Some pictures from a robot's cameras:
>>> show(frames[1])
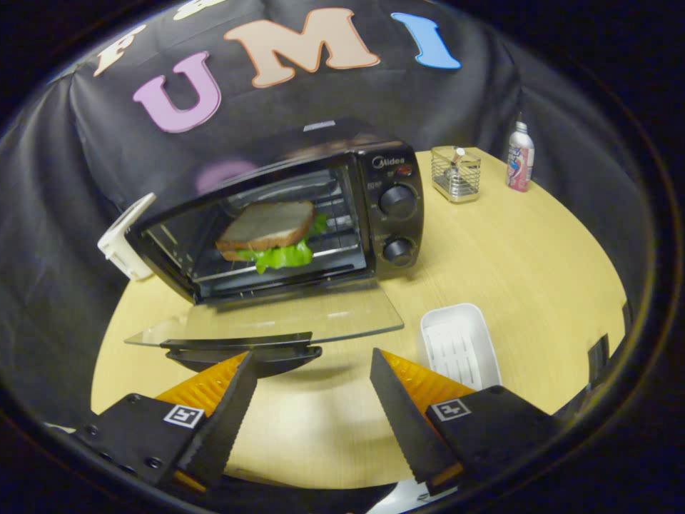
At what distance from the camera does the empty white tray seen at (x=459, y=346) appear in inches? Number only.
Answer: 8.9
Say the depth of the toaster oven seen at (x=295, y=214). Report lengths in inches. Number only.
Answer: 11.7
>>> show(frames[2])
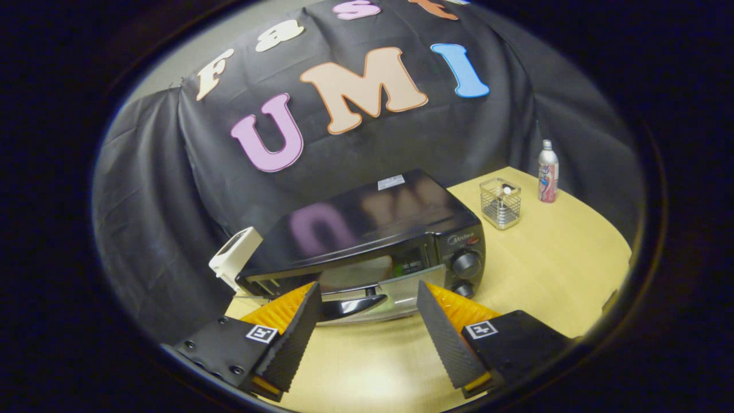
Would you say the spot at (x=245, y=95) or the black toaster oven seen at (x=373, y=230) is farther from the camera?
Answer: spot at (x=245, y=95)
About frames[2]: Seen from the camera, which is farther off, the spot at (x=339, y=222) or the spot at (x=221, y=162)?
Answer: spot at (x=221, y=162)
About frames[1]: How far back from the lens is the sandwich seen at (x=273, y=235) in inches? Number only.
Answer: 10.5
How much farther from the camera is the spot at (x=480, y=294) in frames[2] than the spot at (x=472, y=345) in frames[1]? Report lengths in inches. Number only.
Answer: 1.6
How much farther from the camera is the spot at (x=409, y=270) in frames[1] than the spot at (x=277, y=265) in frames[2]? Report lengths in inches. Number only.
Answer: 4.8
